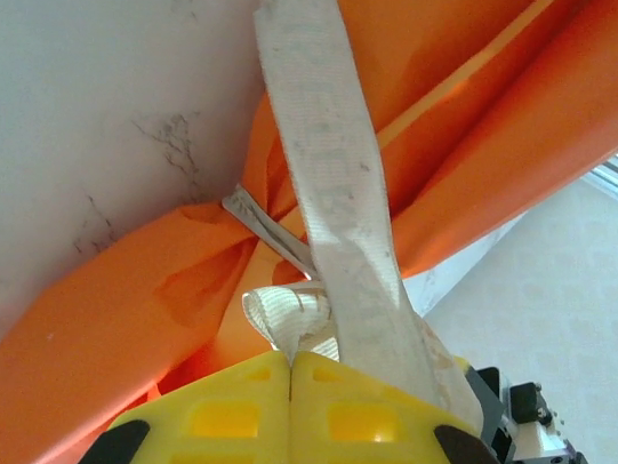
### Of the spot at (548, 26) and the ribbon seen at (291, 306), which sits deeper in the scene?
The spot at (548, 26)

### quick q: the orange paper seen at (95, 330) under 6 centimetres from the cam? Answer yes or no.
No

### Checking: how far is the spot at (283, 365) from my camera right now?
8.3 centimetres

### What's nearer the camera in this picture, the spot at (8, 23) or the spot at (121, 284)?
The spot at (8, 23)

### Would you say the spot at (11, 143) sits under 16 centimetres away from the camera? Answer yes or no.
Yes

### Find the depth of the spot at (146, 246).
13.2 centimetres

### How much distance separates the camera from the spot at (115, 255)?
13.4 centimetres

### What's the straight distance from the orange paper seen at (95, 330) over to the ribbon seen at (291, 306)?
6.4 centimetres

